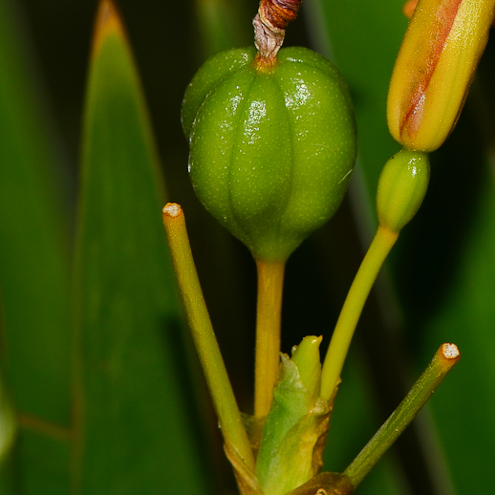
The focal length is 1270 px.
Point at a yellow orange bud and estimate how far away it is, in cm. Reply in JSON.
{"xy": [450, 21], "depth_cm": 12.5}
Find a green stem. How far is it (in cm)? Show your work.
Location: (204, 335)
Edges: (166, 205), (250, 469)
Size in pixels = sqrt((250 - 166)^2 + (469 - 205)^2) = 277 px
Physical size: about 2.9 cm
Depth = focal length * physical size / size in pixels = 1270 * 2.9 / 277 = 13.3 cm
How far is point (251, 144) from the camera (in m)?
0.127
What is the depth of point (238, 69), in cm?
13.1
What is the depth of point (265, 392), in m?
0.141
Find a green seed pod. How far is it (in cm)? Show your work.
Location: (269, 144)
Edges: (252, 49), (279, 259)
Size in pixels = sqrt((279 - 252)^2 + (259 - 49)^2) = 212 px
Physical size: about 2.2 cm
Depth = focal length * physical size / size in pixels = 1270 * 2.2 / 212 = 13.2 cm
